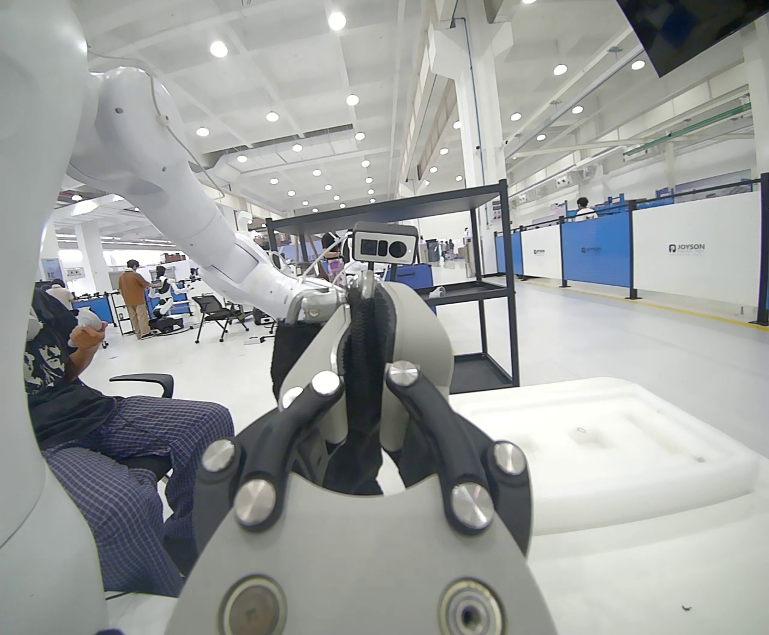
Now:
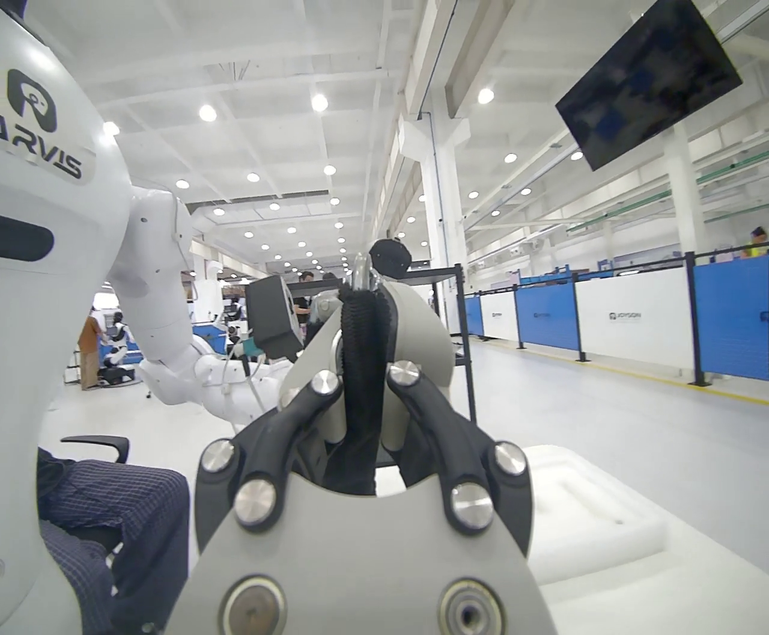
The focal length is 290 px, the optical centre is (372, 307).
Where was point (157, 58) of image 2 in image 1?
out of view
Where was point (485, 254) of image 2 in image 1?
[527, 186]
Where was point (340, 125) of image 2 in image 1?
[360, 45]
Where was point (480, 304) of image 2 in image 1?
[521, 241]
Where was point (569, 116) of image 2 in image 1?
[632, 14]
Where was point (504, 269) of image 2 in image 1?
[549, 202]
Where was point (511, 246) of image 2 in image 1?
[558, 175]
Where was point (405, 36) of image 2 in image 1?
out of view
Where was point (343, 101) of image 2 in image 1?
[363, 16]
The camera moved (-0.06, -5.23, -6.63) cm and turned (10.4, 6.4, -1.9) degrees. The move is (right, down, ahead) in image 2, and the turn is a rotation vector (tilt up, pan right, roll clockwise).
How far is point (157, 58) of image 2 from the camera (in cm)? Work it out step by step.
Match in image 1: out of view, so can't triangulate
Depth: about 315.2 cm
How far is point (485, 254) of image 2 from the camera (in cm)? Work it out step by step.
Match in image 1: (527, 186)
Lens distortion: too large to triangulate
Depth: about 595.9 cm
